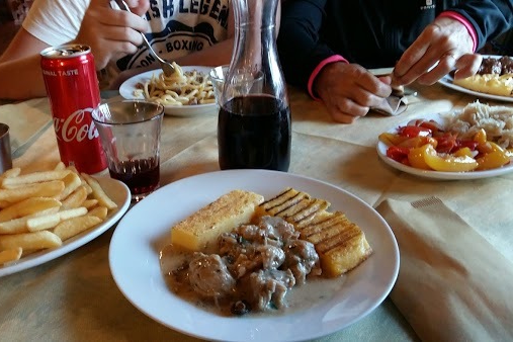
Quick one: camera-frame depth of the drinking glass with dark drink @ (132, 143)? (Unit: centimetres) 73.3
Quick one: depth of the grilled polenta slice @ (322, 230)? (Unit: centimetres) 61.0
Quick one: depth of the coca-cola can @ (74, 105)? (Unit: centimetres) 73.3
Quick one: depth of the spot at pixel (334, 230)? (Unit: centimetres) 60.7
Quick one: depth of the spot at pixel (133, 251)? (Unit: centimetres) 60.8
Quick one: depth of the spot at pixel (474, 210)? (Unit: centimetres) 67.8
